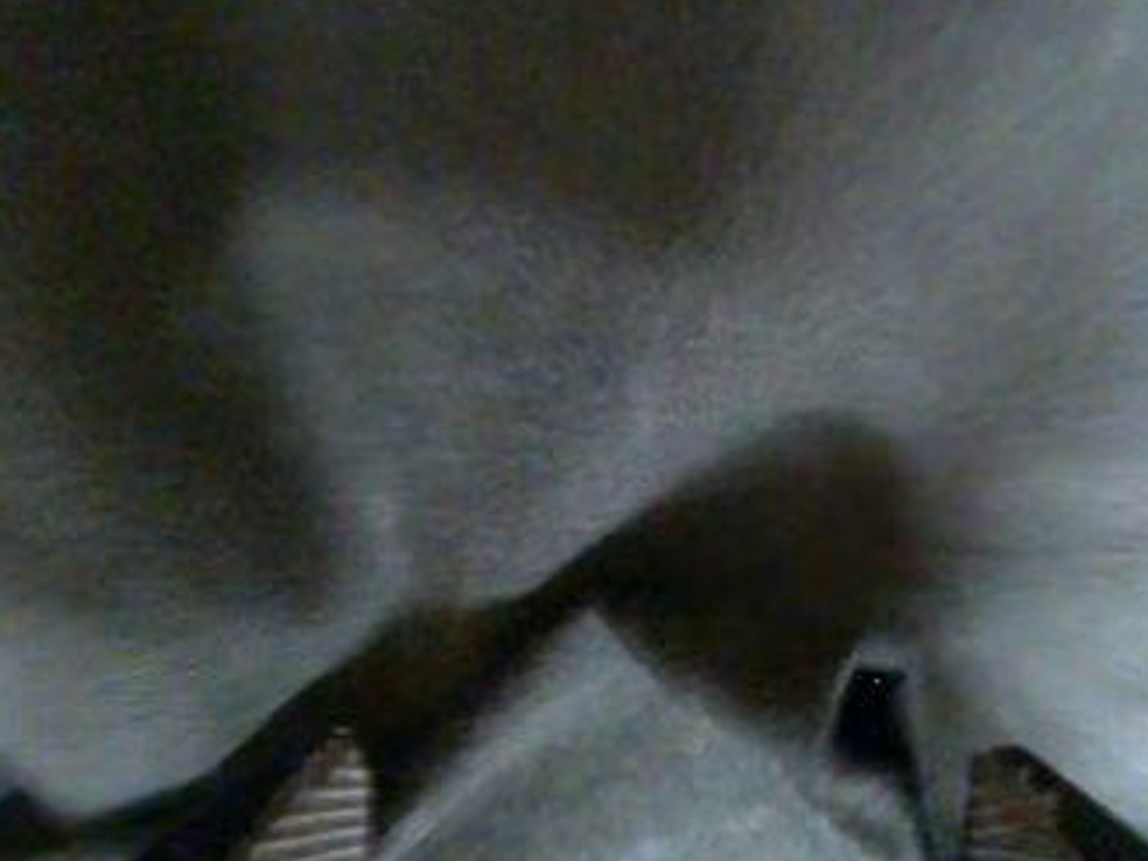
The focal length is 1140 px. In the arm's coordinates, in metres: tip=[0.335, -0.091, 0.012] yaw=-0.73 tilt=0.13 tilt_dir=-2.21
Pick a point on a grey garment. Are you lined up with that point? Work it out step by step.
Grey garment: pixel (257, 173)
Going straight down, the gripper lands at: (656, 673)
Gap right in the image ≈ -0.029 m
Gap up in the image ≈ 0.048 m
Image right, in the arm's axes = (cos(yaw), sin(yaw)) = (cos(-0.73), sin(-0.73)) = (0.745, -0.667)
Image up, in the arm's axes = (-sin(yaw), cos(yaw)) = (0.667, 0.745)
Move = gap right × image right + gap up × image up = -0.029 × (0.745, -0.667) + 0.048 × (0.667, 0.745) = (0.010, 0.055) m
Goal = tip + move = (0.335, -0.091) + (0.010, 0.055) = (0.345, -0.036) m
Distance to move = √(0.010² + 0.055²) = 0.056 m
Lined up (within 0.02 m)? 0.056 ≥ 0.02, so no
